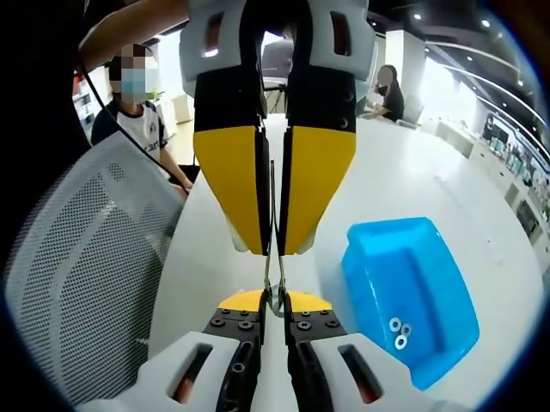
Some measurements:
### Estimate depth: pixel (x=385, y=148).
436 mm

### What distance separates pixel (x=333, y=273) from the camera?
180 mm

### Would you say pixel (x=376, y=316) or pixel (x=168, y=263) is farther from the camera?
pixel (x=168, y=263)

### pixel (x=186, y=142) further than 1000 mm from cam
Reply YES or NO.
YES

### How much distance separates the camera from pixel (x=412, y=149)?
456 mm

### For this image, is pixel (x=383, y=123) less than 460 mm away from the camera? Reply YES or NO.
NO

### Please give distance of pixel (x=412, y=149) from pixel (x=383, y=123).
296 mm

